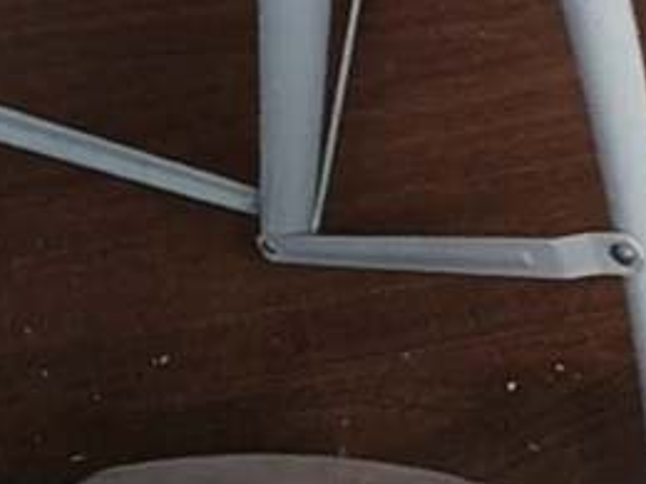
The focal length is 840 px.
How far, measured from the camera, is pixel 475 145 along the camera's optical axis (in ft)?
1.21

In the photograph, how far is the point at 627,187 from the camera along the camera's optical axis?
0.17m

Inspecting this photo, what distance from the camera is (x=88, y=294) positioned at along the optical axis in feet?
1.04

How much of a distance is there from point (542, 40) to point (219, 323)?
224 mm

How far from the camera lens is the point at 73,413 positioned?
0.955ft

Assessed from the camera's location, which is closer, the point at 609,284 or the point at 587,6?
the point at 587,6

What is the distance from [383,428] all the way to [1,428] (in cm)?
14.0

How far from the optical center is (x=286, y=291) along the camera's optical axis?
0.33m

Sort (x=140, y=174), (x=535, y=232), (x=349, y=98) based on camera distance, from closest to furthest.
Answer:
(x=140, y=174), (x=535, y=232), (x=349, y=98)

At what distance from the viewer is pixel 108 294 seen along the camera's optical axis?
12.55 inches

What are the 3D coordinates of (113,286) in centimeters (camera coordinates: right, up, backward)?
(-8.2, -1.8, -32.1)

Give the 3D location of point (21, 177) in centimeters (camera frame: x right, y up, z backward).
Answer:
(-13.1, 2.8, -34.6)

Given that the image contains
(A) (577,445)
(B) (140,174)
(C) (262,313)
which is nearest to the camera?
(B) (140,174)

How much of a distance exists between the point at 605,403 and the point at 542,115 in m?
0.14

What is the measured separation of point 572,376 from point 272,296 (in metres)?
0.12

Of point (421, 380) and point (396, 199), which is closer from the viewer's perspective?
point (421, 380)

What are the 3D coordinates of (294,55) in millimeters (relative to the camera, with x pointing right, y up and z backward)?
(-7, 49, -216)

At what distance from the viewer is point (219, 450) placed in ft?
0.94

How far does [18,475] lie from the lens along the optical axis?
277 millimetres

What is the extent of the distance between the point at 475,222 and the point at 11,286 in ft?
0.63

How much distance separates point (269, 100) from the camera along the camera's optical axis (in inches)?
9.24

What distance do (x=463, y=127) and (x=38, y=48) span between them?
20.9 cm

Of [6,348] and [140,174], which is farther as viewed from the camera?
[6,348]
